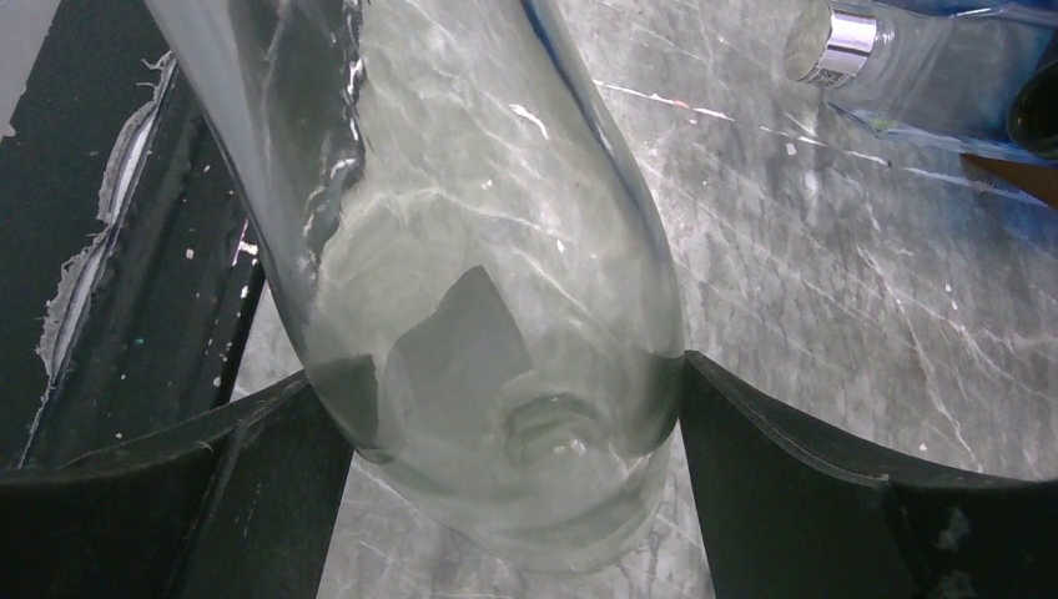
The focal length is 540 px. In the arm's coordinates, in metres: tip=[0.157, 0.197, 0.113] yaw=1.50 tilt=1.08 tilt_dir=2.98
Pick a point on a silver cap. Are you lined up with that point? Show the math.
Silver cap: at (835, 28)
Spot straight below the gripper: (488, 383)
Error right in the picture ≈ 0.136 m
Error up in the picture ≈ 0.144 m
Picture right, in the arm's axes = (cos(yaw), sin(yaw)) = (cos(1.50), sin(1.50)) = (0.071, 0.997)
Picture up, in the arm's axes = (-sin(yaw), cos(yaw)) = (-0.997, 0.071)
Move = error right * picture right + error up * picture up = 0.136 * (0.071, 0.997) + 0.144 * (-0.997, 0.071) = (-0.134, 0.146) m
New position = tip + move = (0.157, 0.197) + (-0.134, 0.146) = (0.023, 0.343) m
Distance to move = sqrt((-0.134)^2 + 0.146^2) = 0.198 m
Lined up (within 0.02 m)? 0.198 >= 0.02, so no
